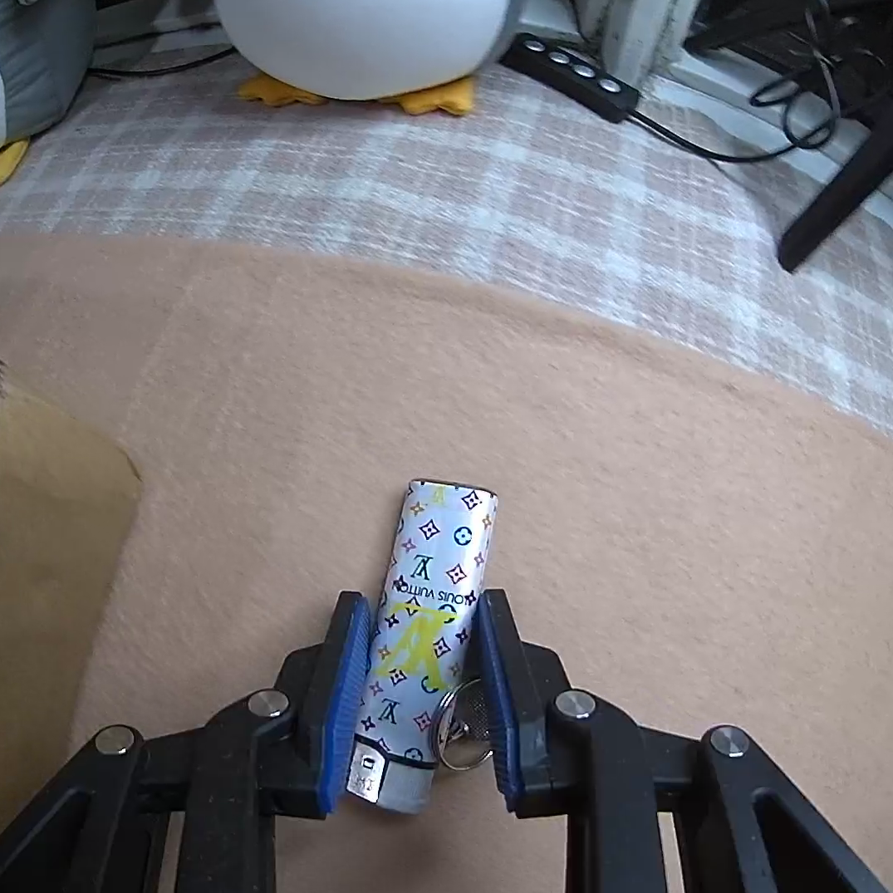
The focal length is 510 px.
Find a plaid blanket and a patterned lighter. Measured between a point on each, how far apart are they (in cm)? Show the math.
Plaid blanket: pixel (501, 181), depth ≈ 16.2 cm
Patterned lighter: pixel (430, 605), depth ≈ 11.3 cm
Offset in the image plane ≈ 13.8 cm
Depth offset = 16.2 - 11.3 = 4.9 cm
Distance = sqrt(offset in the image plane^2 + depth offset^2) = sqrt(13.8^2 + 4.9^2) = 14.6 cm
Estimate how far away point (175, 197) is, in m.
0.17
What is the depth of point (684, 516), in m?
0.13
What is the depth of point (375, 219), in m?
0.16
